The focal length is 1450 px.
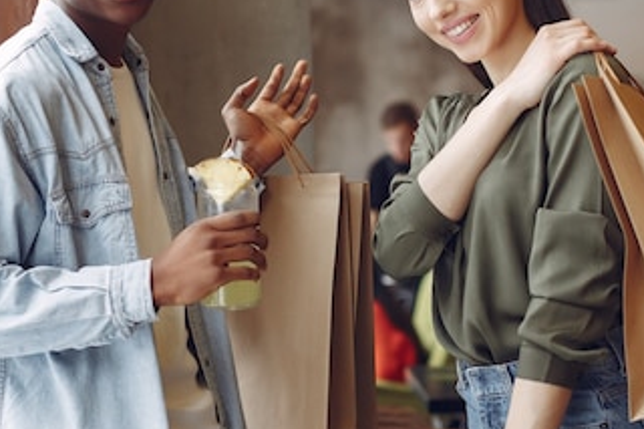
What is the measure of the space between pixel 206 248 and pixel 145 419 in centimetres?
21

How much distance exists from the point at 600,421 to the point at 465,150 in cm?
34

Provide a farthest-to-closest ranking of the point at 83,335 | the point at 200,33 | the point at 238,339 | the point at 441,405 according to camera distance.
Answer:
the point at 441,405 → the point at 200,33 → the point at 238,339 → the point at 83,335

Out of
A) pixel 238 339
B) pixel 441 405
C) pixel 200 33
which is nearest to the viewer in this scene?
pixel 238 339

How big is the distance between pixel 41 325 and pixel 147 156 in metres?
0.33

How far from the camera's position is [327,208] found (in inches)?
72.0

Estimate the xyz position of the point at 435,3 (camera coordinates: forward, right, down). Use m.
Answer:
(1.71, 0.13, -0.25)

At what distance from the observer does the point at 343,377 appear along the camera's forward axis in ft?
6.10

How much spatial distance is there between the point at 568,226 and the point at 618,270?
86 millimetres

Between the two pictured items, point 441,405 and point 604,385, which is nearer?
point 604,385

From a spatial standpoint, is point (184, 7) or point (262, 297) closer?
point (262, 297)

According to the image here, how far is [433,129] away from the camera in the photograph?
5.96 ft

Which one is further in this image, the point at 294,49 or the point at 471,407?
the point at 294,49

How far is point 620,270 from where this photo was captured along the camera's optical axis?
1.60 metres

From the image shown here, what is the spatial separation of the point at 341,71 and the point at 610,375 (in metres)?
5.24

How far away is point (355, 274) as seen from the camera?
185 cm

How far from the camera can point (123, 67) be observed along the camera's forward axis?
1.81 metres

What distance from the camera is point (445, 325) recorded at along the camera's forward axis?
5.59 feet

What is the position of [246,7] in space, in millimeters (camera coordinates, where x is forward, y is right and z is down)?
(3121, -162, -446)

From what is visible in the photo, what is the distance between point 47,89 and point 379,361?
3.91m

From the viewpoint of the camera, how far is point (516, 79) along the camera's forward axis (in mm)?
1634

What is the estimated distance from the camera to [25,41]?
166 centimetres

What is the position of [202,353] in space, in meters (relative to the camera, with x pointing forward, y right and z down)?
(1.78, -0.15, 0.17)
